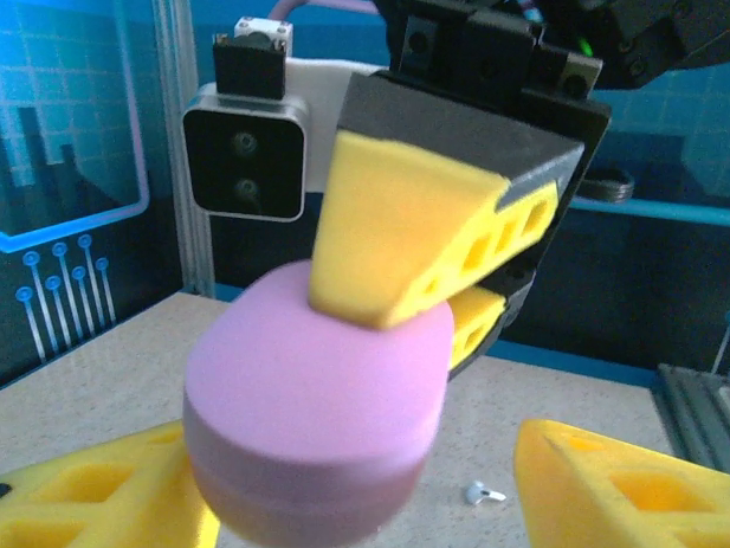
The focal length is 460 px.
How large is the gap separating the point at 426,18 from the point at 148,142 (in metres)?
0.669

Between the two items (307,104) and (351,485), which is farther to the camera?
(307,104)

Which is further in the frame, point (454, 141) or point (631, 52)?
point (631, 52)

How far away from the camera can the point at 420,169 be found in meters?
0.082

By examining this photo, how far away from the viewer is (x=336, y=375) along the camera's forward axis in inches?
2.56

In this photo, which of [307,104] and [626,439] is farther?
[626,439]

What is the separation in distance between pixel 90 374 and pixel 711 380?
0.766m

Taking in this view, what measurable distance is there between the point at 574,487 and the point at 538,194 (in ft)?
0.184

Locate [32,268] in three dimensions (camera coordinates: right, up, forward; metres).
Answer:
(-0.403, 0.007, 0.554)

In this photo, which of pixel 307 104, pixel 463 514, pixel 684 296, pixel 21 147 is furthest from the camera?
pixel 684 296

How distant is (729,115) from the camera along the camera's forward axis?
49.6cm

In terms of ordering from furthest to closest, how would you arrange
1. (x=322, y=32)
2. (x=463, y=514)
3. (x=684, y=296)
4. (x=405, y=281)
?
(x=322, y=32) > (x=684, y=296) > (x=463, y=514) > (x=405, y=281)

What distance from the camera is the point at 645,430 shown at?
48.7cm

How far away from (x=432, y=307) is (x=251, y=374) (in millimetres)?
39

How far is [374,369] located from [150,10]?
0.766m

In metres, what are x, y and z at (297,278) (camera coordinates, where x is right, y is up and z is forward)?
(-0.013, -0.001, 0.091)

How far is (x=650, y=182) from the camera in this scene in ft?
1.780

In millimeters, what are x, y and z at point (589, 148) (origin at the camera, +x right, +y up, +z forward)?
(58, 32, 117)

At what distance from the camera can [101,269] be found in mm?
647

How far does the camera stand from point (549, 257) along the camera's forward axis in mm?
611

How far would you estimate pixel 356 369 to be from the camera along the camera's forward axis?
67 millimetres

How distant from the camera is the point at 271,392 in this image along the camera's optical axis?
0.199 ft

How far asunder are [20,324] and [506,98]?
0.633 m
